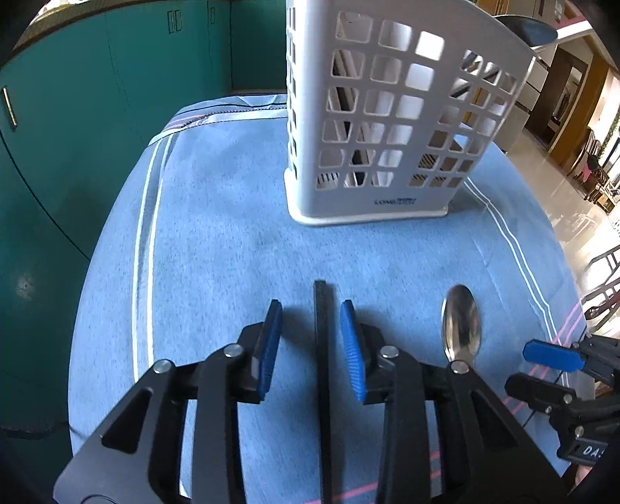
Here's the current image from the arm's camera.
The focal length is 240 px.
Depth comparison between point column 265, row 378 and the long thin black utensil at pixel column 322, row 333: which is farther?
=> The long thin black utensil at pixel column 322, row 333.
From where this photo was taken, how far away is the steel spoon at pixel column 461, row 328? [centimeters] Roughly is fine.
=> 12 cm.
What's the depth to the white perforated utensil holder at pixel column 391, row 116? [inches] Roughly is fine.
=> The depth is 4 in.
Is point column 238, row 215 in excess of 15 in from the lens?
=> No.
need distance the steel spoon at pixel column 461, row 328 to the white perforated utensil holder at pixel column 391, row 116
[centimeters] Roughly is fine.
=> I'd say 12 cm.
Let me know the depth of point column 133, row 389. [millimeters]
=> Somewhere near 51 mm.
